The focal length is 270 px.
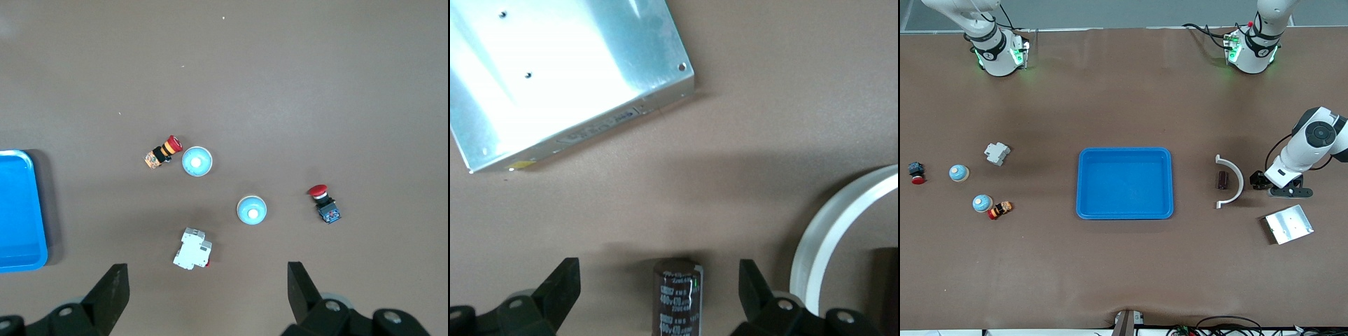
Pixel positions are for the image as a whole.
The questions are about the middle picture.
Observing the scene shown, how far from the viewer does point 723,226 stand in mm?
176

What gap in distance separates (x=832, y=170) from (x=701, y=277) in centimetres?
10.6

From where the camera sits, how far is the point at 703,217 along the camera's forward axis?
0.18 metres

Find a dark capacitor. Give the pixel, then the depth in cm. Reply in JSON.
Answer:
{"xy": [677, 297], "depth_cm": 14.8}

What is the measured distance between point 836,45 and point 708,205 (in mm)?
128

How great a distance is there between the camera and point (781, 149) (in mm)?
172

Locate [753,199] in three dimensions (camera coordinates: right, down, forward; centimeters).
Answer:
(4.9, 1.9, 17.4)

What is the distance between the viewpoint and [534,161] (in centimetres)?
17.6

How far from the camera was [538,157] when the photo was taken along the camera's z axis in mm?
170

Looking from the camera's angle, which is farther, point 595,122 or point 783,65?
point 783,65

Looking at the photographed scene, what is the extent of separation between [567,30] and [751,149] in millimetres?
123

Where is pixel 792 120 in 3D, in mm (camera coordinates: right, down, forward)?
(73, -32, 171)

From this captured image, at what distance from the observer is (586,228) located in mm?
180

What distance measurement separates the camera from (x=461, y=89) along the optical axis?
0.14 metres

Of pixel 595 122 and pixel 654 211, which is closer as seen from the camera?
pixel 595 122

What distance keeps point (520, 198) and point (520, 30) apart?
104 mm

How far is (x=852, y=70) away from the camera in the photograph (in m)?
0.17
